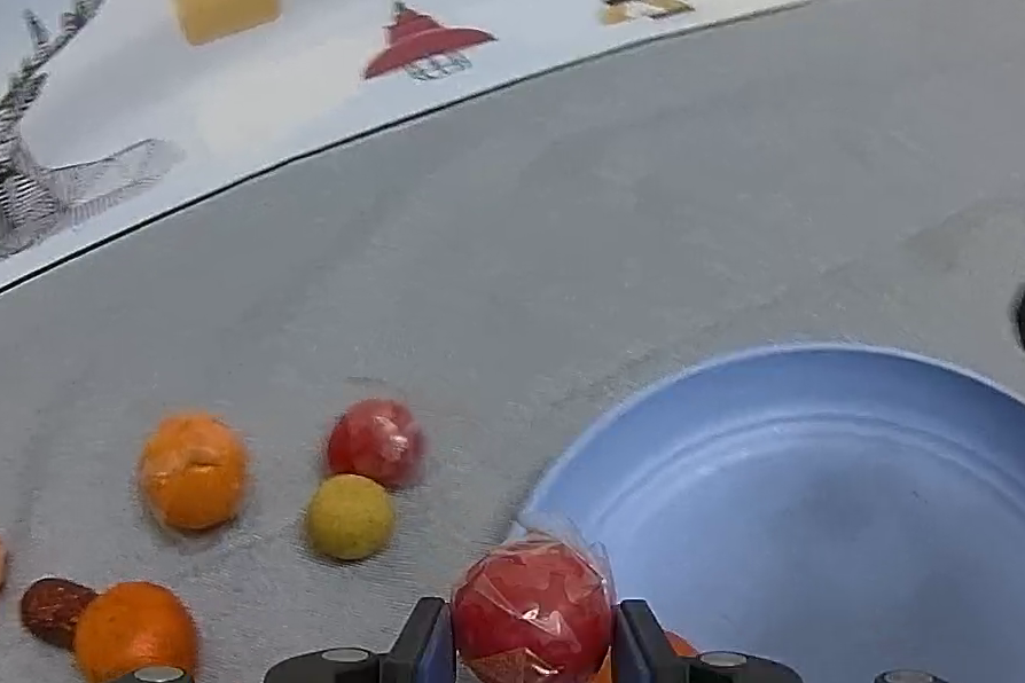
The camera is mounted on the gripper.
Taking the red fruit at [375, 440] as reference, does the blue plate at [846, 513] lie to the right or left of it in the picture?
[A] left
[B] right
B
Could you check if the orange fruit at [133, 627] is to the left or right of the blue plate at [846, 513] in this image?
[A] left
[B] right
A
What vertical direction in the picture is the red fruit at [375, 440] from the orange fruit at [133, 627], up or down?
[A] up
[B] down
A
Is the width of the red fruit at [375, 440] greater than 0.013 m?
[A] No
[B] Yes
B
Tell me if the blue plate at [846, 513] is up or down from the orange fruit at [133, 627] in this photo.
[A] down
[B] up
B
